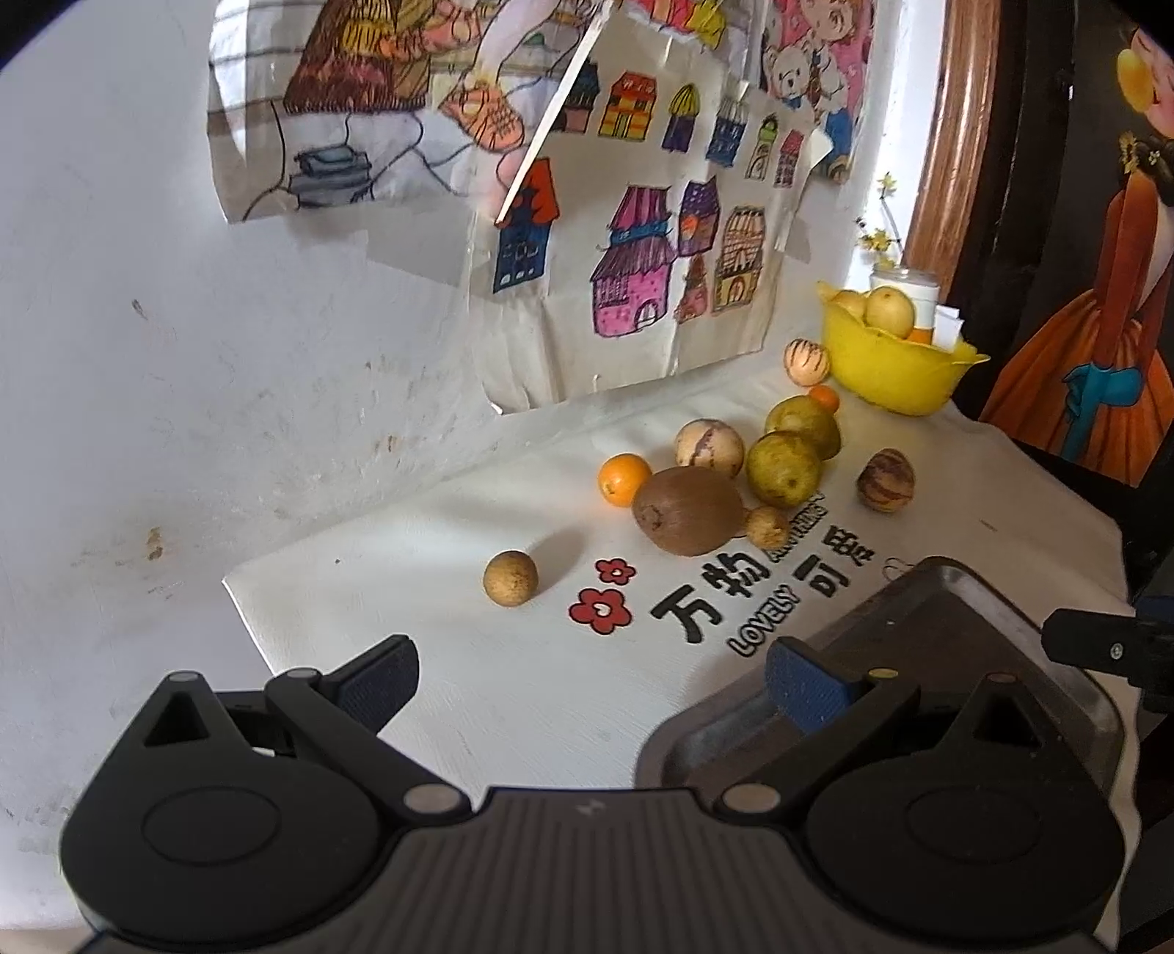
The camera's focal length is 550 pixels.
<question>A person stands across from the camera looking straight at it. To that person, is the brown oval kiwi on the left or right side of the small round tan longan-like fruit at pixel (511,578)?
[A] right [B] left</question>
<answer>B</answer>
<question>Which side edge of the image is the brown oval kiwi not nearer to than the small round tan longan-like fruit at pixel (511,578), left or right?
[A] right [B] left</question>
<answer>B</answer>
